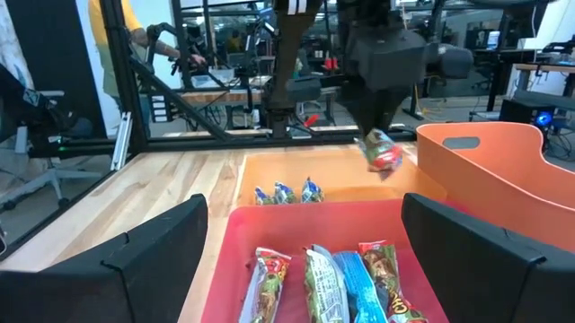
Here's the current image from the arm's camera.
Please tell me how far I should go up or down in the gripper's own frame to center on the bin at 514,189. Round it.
Down by 5cm.
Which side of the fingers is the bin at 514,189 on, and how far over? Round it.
Right by 18cm.
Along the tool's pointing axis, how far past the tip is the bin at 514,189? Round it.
12cm.
